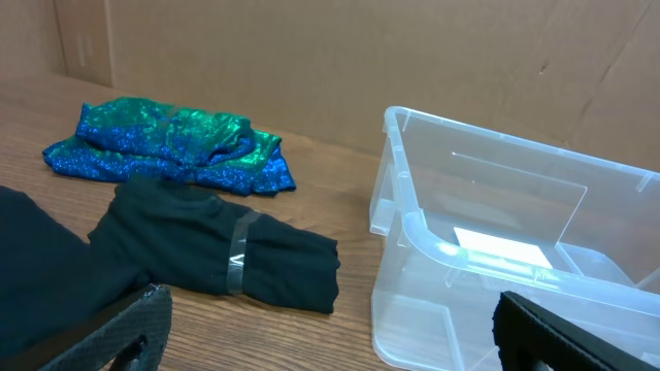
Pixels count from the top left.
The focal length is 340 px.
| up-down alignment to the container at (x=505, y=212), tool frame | down: 0.164 m |
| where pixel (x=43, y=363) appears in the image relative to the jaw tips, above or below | below |
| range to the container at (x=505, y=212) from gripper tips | 0.439 m |
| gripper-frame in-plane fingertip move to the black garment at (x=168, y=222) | left: 0.142 m; down: 0.082 m |
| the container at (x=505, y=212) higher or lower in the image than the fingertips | higher |
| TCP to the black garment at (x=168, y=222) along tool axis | 0.174 m |
